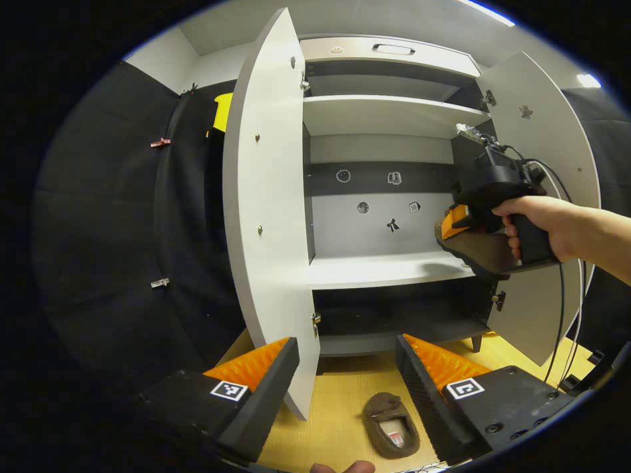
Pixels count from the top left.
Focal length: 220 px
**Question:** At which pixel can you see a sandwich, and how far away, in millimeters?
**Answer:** no sandwich in view

**Question:** Roughly how far is the slipper at [476, 254] from pixel [272, 184] in the actual scene? Measure in millimeters. Digits only.
**Answer:** 267

